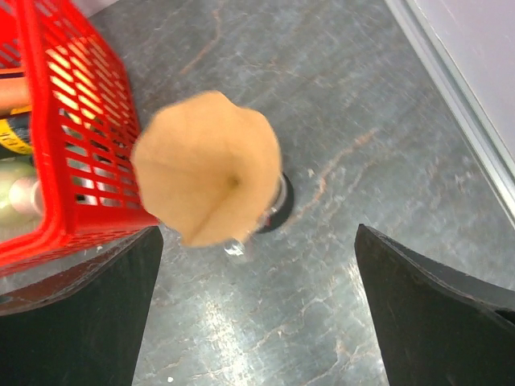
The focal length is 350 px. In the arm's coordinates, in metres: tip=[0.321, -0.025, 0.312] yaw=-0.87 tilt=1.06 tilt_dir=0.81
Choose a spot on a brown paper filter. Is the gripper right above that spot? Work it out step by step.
Brown paper filter: pixel (205, 158)
Spot straight below the gripper: (306, 245)
Error right in the picture ≈ -0.071 m
Error up in the picture ≈ 0.071 m
Picture right, in the arm's axes = (cos(yaw), sin(yaw)) = (cos(-0.87), sin(-0.87)) = (0.645, -0.764)
Picture up, in the arm's axes = (-sin(yaw), cos(yaw)) = (0.764, 0.645)
Move = error right × picture right + error up × picture up = -0.071 × (0.645, -0.764) + 0.071 × (0.764, 0.645) = (0.008, 0.100) m
Target = tip + move = (0.321, -0.025) + (0.008, 0.100) = (0.329, 0.075) m
Length of the move = √(0.008² + 0.100²) = 0.100 m
Lined up (within 0.02 m)? 0.100 ≥ 0.02, so no
